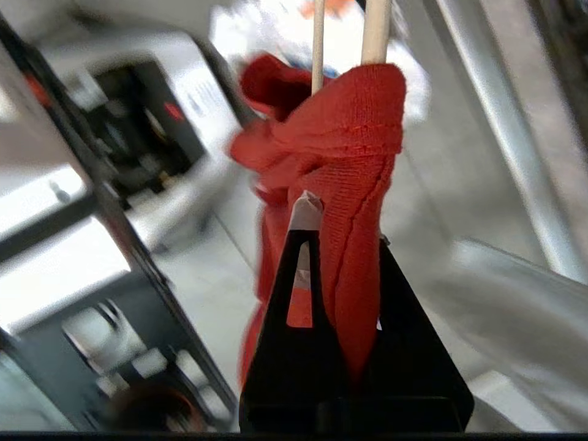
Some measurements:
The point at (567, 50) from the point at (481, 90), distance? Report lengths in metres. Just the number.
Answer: 0.291
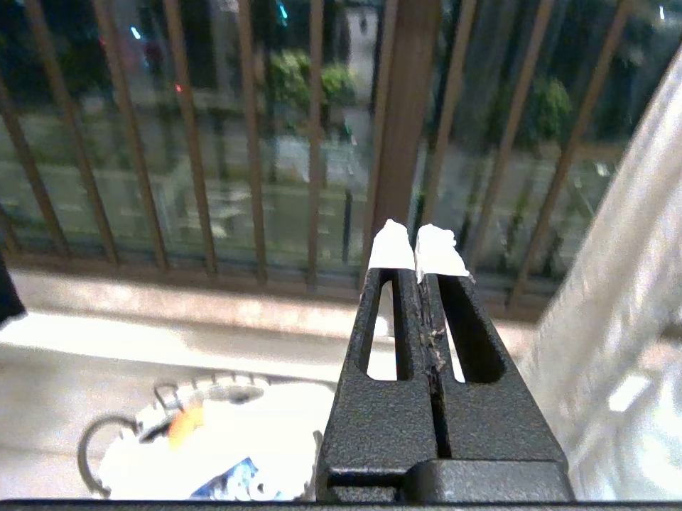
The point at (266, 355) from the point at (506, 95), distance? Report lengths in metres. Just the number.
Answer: 0.887
